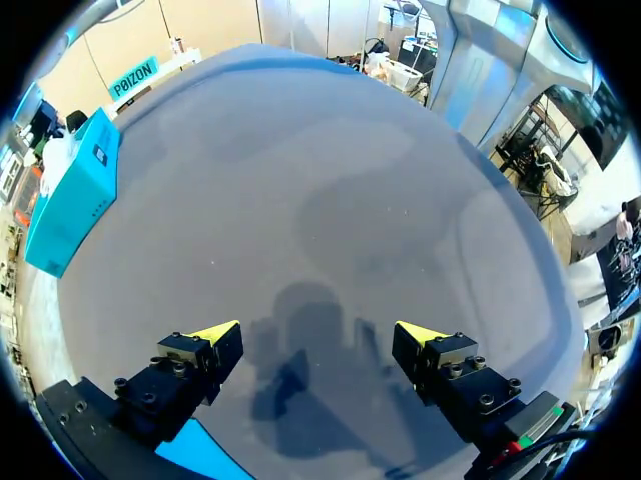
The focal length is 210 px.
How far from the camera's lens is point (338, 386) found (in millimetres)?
178

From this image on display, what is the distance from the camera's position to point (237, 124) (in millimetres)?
319

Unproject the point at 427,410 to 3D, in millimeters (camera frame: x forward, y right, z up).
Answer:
(160, 123, -187)

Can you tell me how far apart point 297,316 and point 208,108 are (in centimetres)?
46.2

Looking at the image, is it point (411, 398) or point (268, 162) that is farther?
point (268, 162)

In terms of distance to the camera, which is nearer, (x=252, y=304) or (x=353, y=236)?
(x=252, y=304)

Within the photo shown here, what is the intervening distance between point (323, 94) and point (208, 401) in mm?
479

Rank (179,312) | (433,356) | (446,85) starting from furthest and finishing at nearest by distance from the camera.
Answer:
1. (446,85)
2. (179,312)
3. (433,356)

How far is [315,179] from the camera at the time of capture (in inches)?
10.53

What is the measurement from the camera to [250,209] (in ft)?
0.82

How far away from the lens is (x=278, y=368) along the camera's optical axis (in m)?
0.18

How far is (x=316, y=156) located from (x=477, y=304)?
0.972ft

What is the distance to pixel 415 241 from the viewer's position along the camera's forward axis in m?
0.24

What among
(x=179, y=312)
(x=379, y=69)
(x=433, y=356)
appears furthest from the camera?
(x=379, y=69)

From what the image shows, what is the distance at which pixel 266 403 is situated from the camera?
16.9 centimetres

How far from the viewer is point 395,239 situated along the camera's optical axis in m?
0.24

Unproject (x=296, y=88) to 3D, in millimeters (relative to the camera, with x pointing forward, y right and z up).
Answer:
(367, -47, 340)

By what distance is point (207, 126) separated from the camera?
32.4 centimetres

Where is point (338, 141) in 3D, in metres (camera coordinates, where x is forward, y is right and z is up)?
(0.296, 0.030, 0.158)

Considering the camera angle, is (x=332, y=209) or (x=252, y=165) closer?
(x=332, y=209)

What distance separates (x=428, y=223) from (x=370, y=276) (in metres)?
0.11

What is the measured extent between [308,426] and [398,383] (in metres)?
0.10

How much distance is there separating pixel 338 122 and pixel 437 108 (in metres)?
0.56
